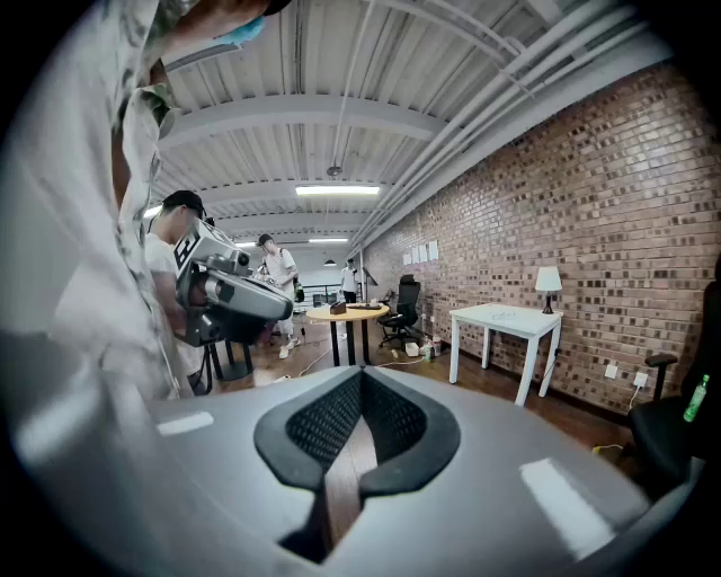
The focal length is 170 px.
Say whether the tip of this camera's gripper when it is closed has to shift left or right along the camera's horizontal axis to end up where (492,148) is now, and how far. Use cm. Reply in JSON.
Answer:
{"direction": "right", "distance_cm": 139.0}

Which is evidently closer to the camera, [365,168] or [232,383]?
[232,383]

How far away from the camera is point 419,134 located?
147.5cm

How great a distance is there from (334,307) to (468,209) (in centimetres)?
196.8

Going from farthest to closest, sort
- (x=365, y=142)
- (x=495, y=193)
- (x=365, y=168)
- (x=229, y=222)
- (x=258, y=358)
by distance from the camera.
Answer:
(x=229, y=222) > (x=365, y=168) > (x=258, y=358) > (x=365, y=142) > (x=495, y=193)

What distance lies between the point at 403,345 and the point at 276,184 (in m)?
3.573

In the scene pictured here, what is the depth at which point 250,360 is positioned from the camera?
1.900m

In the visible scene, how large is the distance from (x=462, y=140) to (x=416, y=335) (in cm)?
306.9

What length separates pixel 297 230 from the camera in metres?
5.110

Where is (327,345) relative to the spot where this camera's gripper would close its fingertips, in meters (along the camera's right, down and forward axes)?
(-0.612, 1.006, 2.709)

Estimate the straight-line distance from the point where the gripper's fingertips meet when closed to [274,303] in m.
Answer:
0.110

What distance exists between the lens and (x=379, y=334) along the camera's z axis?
324.0cm

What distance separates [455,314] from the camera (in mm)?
1414

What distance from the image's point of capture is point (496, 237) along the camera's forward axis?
4.814ft

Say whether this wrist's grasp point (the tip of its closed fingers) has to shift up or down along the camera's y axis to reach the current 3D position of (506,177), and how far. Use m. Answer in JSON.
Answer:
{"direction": "up", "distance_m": 1.112}

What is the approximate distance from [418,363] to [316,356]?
1.470 m

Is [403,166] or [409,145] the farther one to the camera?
[403,166]

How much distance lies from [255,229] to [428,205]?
4.440m

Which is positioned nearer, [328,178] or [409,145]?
[409,145]

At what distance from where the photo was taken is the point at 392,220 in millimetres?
3905

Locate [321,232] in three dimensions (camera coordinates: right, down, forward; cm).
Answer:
(-131.4, -164.8, 518.8)

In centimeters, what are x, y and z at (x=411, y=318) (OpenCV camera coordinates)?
(76.8, 53.4, 258.3)

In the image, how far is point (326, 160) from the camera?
2277mm

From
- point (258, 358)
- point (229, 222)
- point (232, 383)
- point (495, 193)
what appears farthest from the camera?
point (229, 222)

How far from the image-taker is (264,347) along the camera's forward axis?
2.694 meters

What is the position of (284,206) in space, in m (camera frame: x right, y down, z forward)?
(-1.956, -1.938, 3.797)

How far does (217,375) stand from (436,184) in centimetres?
403.9
